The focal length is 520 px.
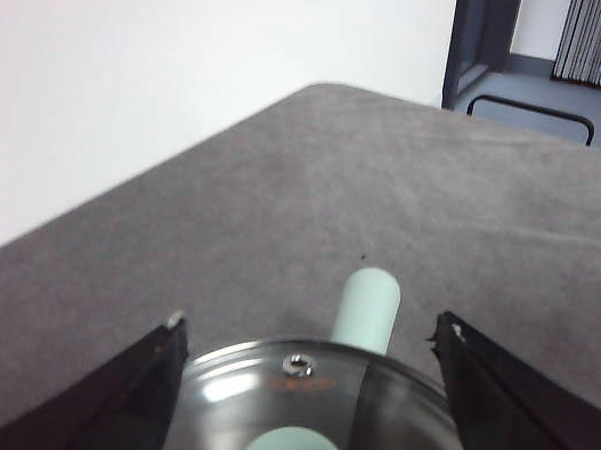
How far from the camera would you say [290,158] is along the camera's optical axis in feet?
2.109

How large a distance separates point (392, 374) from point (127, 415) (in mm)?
139

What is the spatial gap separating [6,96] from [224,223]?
223 millimetres

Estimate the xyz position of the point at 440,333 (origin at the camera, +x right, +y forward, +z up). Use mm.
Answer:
(32, 118, -25)

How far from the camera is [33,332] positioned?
415 millimetres

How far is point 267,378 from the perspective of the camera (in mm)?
219

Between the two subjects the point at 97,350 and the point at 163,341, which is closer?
the point at 163,341

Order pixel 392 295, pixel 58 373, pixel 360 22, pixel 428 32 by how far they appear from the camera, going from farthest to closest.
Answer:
pixel 428 32
pixel 360 22
pixel 58 373
pixel 392 295

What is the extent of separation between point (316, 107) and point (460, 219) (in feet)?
1.043

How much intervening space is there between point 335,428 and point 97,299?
0.979ft

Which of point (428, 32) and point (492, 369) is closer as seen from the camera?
point (492, 369)

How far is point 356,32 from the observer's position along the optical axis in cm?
91.5

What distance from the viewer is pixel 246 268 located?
0.477m

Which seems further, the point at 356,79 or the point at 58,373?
the point at 356,79

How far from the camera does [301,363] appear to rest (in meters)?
0.219

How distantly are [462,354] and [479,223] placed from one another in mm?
461

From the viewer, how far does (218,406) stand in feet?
0.694

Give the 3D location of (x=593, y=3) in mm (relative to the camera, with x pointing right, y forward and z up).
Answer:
(1573, 2720, 1190)

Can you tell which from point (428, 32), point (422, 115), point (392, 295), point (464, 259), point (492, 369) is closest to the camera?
point (492, 369)

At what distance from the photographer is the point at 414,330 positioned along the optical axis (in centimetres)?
41.8

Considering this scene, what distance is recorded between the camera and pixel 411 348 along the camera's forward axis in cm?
40.3

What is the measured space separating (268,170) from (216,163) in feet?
0.218

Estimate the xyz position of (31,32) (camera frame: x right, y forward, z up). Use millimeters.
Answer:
(-234, 452, 168)
